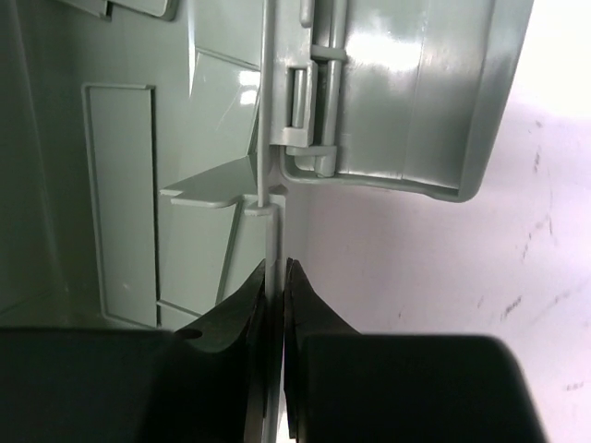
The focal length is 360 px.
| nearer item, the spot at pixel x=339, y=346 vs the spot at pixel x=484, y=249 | spot at pixel x=339, y=346 |
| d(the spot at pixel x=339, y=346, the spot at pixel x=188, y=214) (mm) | 208 |
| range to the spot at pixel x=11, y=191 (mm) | 231 |
